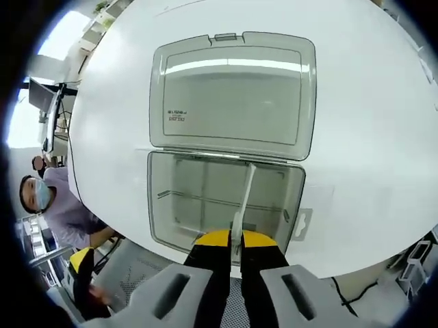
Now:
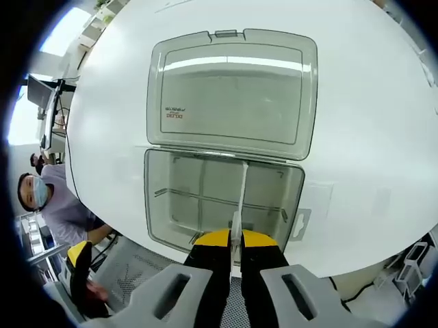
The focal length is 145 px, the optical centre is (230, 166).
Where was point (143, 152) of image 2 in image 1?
[146, 155]
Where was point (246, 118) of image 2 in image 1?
[246, 120]
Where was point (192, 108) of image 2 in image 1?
[194, 111]
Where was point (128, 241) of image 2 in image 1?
[131, 244]
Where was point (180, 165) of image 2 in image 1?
[182, 167]
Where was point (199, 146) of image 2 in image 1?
[201, 148]
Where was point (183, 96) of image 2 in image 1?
[184, 98]
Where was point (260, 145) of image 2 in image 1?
[261, 146]
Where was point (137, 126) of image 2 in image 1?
[140, 129]
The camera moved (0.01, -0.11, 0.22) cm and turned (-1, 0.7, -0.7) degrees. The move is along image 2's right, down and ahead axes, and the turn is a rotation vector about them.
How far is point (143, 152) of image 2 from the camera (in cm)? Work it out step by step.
In image 1: (146, 155)
Lens distortion: too large to triangulate
Depth by eye ≈ 19.3 cm
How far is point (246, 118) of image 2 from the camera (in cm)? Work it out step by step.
In image 1: (246, 120)
Lens distortion: small
Corrected for the turn = (246, 120) rotated by (1, -0.7, 0.7) degrees = (245, 117)
Parallax in x = 245 - 246 = -1 px, too small to triangulate
Depth by eye ≈ 12.4 cm
